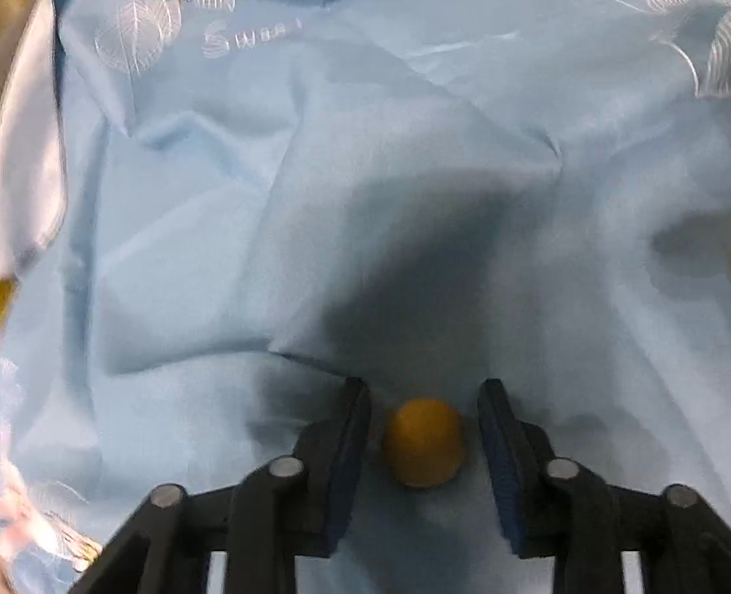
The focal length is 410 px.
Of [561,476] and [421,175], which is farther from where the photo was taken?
[421,175]

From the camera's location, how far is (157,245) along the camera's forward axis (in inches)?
7.93

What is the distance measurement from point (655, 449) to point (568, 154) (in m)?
0.099

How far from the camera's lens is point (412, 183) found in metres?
0.128

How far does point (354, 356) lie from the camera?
0.124 metres

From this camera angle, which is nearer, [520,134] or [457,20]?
[520,134]

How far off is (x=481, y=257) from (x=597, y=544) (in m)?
0.090

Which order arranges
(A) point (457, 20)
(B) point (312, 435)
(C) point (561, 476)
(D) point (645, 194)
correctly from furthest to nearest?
(A) point (457, 20)
(D) point (645, 194)
(B) point (312, 435)
(C) point (561, 476)

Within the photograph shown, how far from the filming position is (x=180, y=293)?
0.178 metres

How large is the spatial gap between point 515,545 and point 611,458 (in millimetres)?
57

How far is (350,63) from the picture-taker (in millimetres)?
177

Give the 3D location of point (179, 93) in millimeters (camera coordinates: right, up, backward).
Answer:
(-143, 146, -248)

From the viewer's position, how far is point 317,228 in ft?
0.457

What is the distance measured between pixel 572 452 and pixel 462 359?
0.046 metres

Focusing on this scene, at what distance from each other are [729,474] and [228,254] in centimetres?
21.3

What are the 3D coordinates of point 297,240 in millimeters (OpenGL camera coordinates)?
(-25, 20, -142)

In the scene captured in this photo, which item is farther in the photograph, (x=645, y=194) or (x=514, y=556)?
(x=645, y=194)

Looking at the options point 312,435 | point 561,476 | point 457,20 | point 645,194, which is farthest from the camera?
point 457,20

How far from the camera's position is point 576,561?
0.049m

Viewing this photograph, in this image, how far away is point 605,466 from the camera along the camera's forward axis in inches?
3.89

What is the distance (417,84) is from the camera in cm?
15.7

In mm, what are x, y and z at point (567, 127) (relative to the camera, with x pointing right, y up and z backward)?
(65, 56, -113)

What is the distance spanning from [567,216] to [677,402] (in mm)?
73
